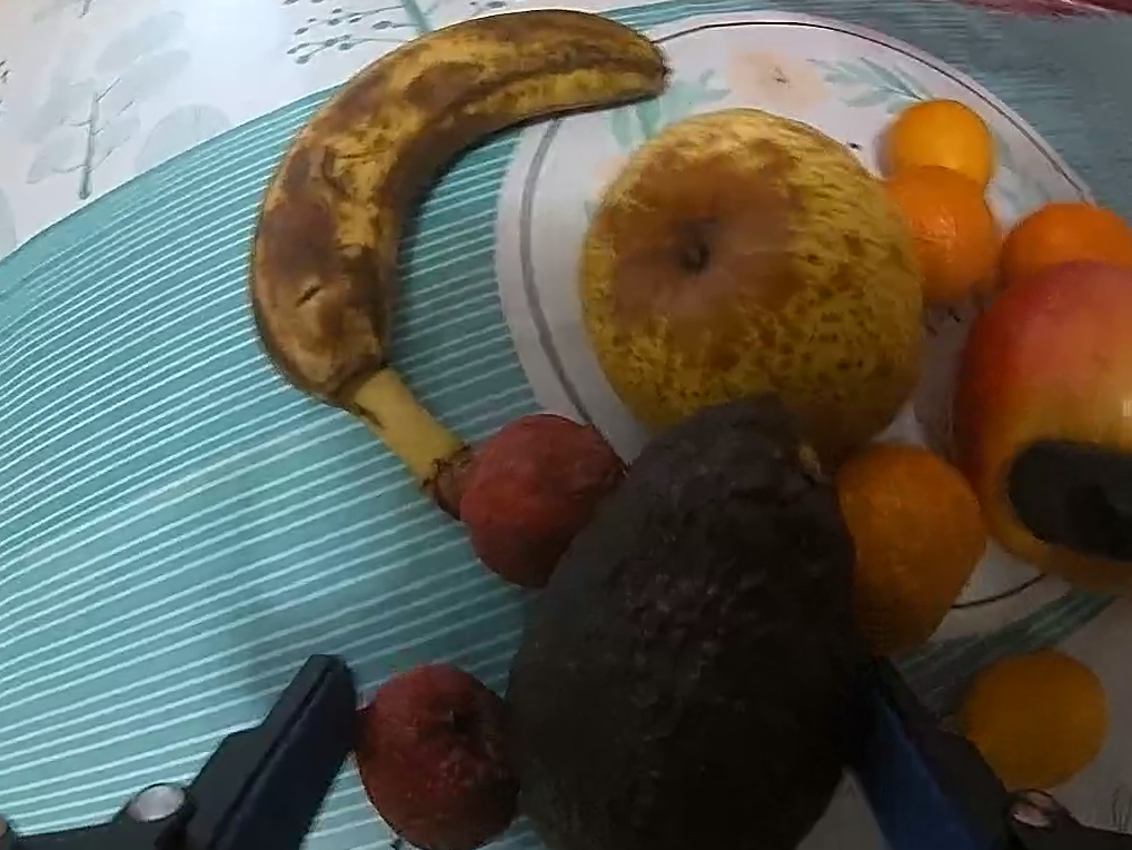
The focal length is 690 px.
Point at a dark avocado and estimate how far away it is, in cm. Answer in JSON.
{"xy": [683, 663], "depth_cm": 8.1}
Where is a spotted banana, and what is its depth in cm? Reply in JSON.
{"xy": [394, 173], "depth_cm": 14.3}
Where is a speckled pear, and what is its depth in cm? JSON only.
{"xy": [748, 284], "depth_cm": 10.3}
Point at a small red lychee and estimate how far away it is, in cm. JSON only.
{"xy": [433, 751], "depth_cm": 10.5}
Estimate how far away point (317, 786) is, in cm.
9.0
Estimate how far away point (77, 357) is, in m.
0.154
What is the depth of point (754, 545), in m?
0.082
